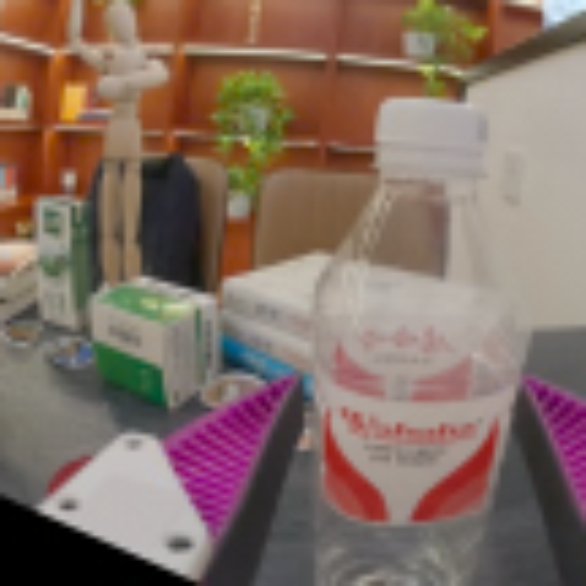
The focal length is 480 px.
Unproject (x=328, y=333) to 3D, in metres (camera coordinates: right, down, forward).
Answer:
(0.009, 0.011, 0.124)

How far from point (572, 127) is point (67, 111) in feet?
8.21

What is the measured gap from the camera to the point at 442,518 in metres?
0.12

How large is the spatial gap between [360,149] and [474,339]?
2242mm

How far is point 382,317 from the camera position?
0.11m

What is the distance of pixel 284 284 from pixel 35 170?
2709 mm

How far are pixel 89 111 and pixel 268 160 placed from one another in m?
1.10

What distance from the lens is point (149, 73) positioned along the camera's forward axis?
13.67 inches

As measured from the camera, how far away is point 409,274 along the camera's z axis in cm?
11.4

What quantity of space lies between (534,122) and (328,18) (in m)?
1.74

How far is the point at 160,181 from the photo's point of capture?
1069 millimetres

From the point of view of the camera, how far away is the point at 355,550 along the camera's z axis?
0.14m

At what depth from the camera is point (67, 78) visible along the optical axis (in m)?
2.30

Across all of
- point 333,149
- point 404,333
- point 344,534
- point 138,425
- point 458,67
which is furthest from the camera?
point 333,149

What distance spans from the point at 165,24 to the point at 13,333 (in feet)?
7.46

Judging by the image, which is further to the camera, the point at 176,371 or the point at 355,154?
the point at 355,154

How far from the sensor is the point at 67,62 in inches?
88.53

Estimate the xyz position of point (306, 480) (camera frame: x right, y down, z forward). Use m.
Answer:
(0.003, 0.123, 0.294)

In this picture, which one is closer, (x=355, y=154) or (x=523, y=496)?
(x=523, y=496)

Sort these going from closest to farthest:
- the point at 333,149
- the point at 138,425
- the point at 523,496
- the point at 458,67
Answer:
the point at 523,496
the point at 138,425
the point at 458,67
the point at 333,149

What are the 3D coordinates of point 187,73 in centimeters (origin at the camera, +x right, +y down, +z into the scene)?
(-59.0, -108.0, 221.8)

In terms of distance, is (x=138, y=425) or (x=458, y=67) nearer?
(x=138, y=425)

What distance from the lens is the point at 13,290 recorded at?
45.8 cm
